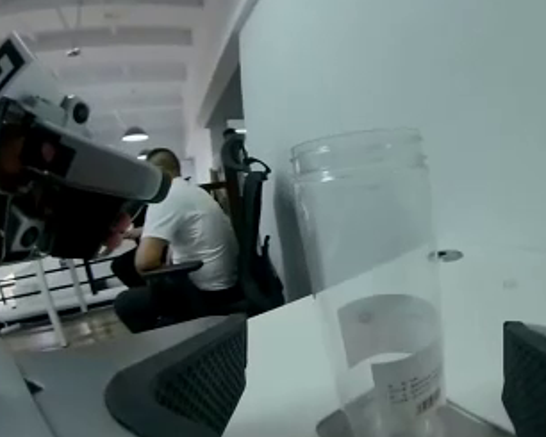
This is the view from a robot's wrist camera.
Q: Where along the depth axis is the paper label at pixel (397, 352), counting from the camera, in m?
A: 0.118
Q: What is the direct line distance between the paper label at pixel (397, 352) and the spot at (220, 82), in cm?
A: 318.6
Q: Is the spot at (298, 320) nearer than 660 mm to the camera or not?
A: yep
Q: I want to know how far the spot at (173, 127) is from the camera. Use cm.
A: 582.8
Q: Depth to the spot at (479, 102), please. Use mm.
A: 397
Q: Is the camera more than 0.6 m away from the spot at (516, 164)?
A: nope
